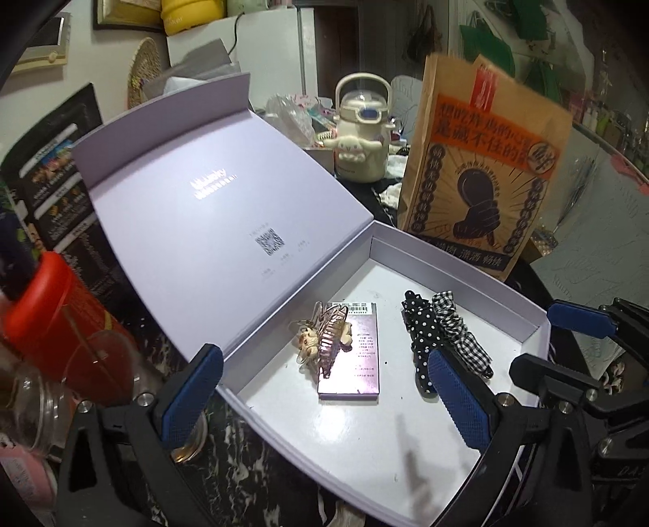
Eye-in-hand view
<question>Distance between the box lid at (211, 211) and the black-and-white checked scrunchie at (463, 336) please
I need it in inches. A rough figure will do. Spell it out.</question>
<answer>ten inches</answer>
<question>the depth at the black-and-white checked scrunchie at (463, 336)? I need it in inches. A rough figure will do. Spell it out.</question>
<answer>eight inches</answer>
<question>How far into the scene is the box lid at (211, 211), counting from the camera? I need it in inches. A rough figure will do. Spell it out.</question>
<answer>eight inches</answer>
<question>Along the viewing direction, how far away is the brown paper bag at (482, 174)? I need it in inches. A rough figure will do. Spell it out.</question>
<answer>seven inches</answer>
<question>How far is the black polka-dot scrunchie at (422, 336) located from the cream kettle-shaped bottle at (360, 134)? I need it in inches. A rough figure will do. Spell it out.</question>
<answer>twelve inches</answer>
